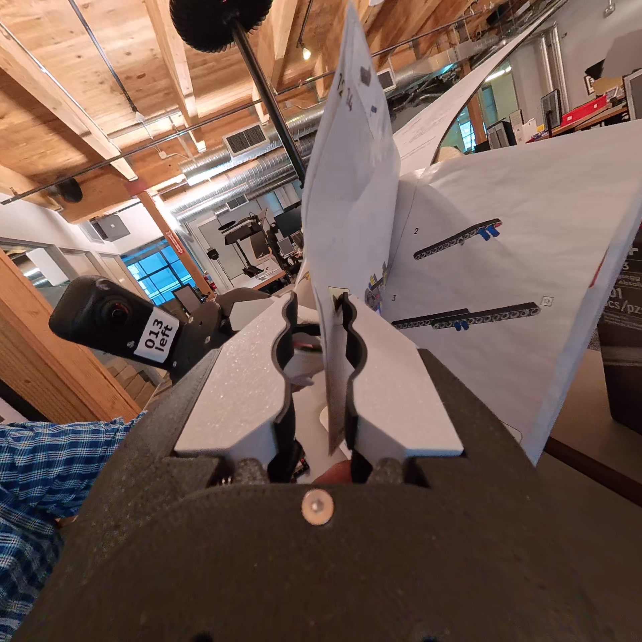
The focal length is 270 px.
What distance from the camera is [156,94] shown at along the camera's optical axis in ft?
11.618

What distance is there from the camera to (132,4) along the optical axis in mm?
2406

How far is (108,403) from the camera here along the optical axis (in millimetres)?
831

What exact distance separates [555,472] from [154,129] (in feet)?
19.083

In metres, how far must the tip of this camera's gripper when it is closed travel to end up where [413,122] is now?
0.383

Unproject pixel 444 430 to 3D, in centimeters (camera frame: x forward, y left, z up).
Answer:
(6.7, -3.1, -2.7)

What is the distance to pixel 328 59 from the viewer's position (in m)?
4.387

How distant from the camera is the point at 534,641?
0.036 meters

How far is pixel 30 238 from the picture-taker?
329.7 cm

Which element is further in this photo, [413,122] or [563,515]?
[413,122]

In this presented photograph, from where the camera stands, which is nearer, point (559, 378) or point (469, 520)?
point (469, 520)

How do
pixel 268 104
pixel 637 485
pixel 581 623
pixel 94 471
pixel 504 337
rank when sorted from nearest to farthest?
1. pixel 581 623
2. pixel 504 337
3. pixel 637 485
4. pixel 94 471
5. pixel 268 104

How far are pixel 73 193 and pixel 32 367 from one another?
513.2cm

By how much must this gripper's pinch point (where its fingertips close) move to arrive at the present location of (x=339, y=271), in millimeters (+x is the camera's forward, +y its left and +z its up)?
(-16, -9, 11)

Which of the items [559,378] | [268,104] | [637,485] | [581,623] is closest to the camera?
[581,623]

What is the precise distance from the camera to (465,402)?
7.5 cm

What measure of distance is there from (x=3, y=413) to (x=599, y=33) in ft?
29.463

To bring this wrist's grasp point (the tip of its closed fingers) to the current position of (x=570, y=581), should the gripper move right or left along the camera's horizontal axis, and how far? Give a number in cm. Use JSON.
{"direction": "right", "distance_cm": 4.0}

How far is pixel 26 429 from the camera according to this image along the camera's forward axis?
1.142 feet

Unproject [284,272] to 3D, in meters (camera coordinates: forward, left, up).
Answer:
(2.140, 0.288, 0.386)

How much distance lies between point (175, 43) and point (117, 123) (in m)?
1.872

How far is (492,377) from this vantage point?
15.2cm

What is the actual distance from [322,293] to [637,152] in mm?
163

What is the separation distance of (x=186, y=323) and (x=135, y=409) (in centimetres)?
92.1

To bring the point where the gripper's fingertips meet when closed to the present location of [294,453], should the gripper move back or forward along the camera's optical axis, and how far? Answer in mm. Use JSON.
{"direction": "forward", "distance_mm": 295}

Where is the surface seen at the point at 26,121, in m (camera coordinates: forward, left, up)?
(2.998, 3.277, 2.216)

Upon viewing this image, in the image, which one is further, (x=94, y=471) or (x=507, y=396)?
(x=94, y=471)
